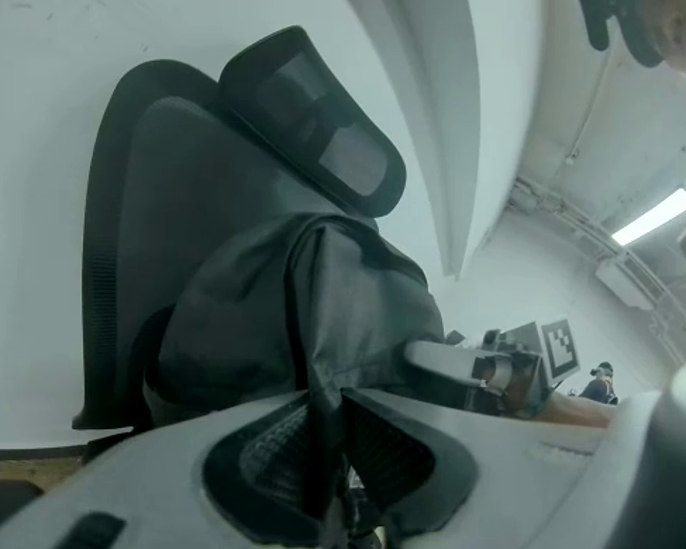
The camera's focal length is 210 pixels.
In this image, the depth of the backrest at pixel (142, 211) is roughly 183 mm.
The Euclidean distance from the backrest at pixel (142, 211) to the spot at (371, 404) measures 295 mm.
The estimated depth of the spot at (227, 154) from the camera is 244 mm.
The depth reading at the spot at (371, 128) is 395 mm.
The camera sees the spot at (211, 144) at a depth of 223 mm.
